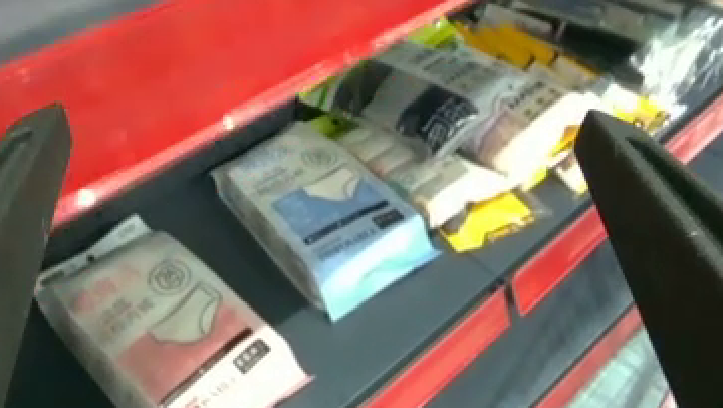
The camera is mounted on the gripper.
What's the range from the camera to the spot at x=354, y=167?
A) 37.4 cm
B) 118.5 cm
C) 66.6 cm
C
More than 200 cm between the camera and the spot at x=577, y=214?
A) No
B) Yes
A
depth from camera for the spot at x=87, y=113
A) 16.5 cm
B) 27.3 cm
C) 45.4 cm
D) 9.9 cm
A
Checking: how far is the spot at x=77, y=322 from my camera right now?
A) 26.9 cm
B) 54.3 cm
B
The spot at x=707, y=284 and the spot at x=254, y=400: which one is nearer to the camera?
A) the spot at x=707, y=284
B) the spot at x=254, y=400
A
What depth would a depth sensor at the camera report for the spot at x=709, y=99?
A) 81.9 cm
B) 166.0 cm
A
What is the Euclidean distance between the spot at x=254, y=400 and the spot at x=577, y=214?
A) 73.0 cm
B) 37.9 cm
B
